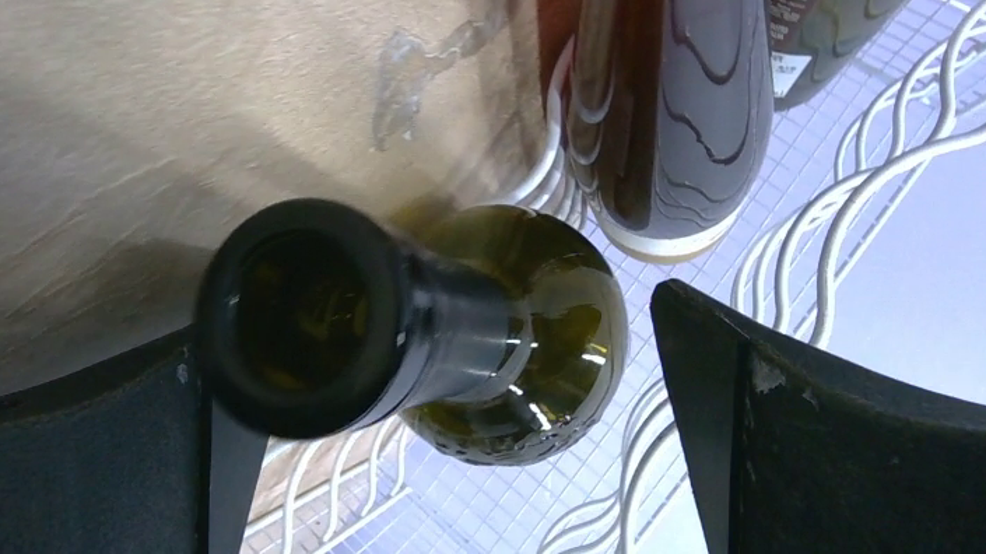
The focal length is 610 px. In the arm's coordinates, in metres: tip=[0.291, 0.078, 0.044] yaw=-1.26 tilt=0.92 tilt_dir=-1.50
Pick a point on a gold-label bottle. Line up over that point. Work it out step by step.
Gold-label bottle: at (673, 66)
Spot straight below the gripper: (471, 290)
Error right in the image ≈ 0.061 m
Error up in the image ≈ 0.034 m
Image right, in the arm's axes = (cos(yaw), sin(yaw)) = (cos(-1.26), sin(-1.26)) = (0.306, -0.952)
Image up, in the arm's axes = (-sin(yaw), cos(yaw)) = (0.952, 0.306)
Move = error right × image right + error up × image up = 0.061 × (0.306, -0.952) + 0.034 × (0.952, 0.306) = (0.051, -0.048) m
Target = tip + move = (0.291, 0.078) + (0.051, -0.048) = (0.342, 0.030) m
Length of the move = √(0.051² + (-0.048)²) = 0.070 m
Lined up before the move (within 0.02 m)? 0.070 ≥ 0.02, so no
